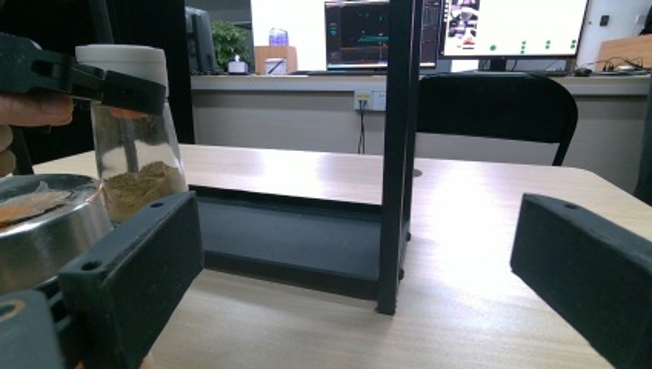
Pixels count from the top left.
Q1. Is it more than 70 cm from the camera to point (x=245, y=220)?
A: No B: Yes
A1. A

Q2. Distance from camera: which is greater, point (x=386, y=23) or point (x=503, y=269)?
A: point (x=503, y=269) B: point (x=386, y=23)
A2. B

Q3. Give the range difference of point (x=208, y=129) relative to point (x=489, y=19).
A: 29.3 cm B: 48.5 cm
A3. A

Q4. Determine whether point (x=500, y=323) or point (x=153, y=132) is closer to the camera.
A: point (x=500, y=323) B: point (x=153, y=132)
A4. A

